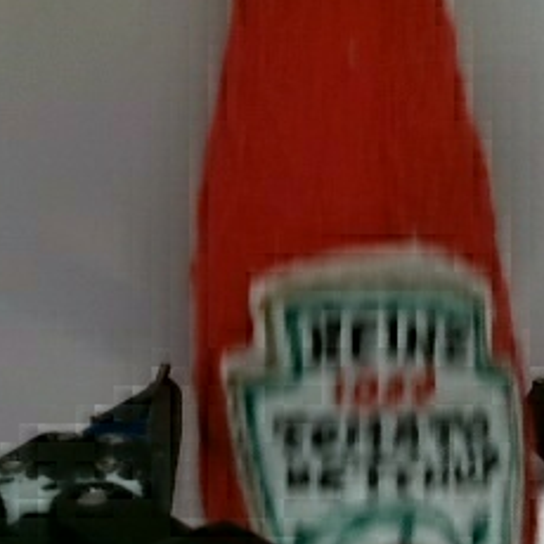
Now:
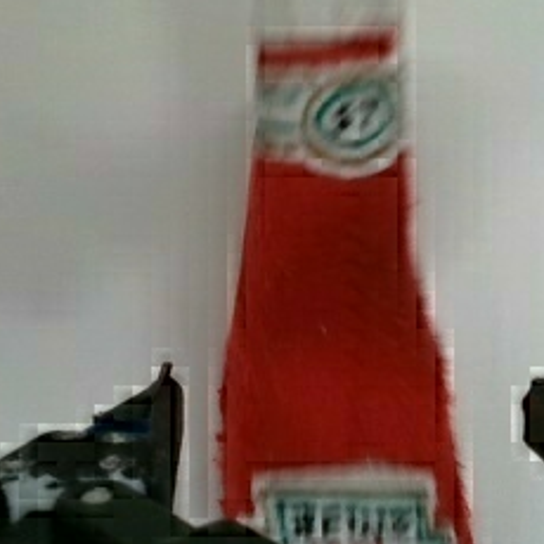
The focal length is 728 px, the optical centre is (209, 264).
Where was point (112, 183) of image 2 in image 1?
out of view
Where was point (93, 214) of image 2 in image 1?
out of view
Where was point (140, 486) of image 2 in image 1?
on the gripper
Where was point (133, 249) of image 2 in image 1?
out of view
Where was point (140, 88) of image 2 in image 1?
out of view
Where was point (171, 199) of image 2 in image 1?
out of view
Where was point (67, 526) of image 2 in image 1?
on the gripper
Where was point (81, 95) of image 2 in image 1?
out of view
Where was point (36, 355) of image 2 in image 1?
out of view
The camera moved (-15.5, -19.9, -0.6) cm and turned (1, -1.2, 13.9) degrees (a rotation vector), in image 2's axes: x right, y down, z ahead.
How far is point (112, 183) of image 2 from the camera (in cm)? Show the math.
In image 1: out of view, so can't triangulate
Estimated depth: about 22.2 cm
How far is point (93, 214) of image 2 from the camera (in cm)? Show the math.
In image 1: out of view, so can't triangulate
Estimated depth: about 22.1 cm
